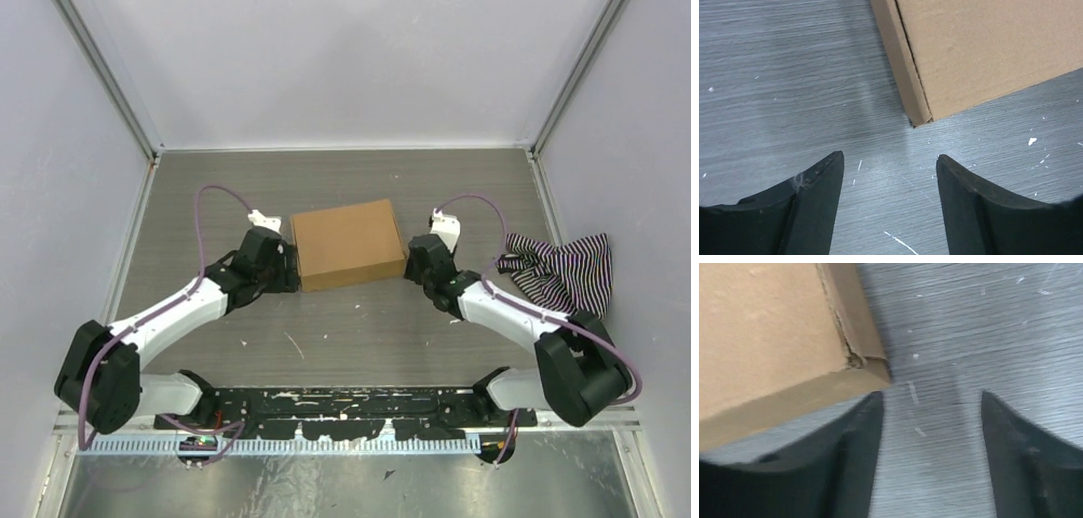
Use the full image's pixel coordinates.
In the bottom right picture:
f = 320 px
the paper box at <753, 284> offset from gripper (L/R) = Left by 9.1 centimeters
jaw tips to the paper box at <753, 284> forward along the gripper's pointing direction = 5.1 centimeters
